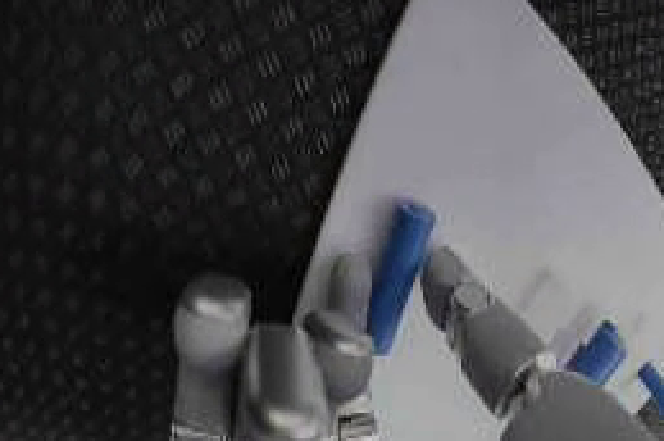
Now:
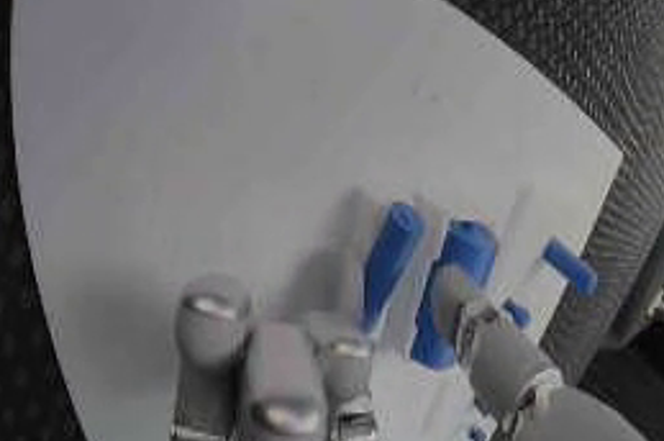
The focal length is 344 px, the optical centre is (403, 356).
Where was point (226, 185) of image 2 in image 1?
[482, 220]
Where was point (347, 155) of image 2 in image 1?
[556, 236]
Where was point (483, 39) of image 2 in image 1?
[654, 185]
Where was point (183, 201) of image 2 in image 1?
[452, 215]
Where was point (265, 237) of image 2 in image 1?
[488, 270]
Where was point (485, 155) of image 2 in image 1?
[631, 270]
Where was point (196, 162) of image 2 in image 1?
[472, 193]
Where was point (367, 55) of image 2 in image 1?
[590, 171]
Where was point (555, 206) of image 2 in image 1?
[660, 327]
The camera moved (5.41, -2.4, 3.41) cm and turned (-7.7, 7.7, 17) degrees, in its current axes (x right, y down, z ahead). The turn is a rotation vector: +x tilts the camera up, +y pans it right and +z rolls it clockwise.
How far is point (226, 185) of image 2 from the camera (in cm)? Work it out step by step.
In image 1: (482, 220)
Lens distortion: too large to triangulate
Depth by eye ≈ 9.6 cm
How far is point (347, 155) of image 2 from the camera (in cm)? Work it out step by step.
In image 1: (556, 236)
Lens distortion: too large to triangulate
Depth by eye ≈ 11.7 cm
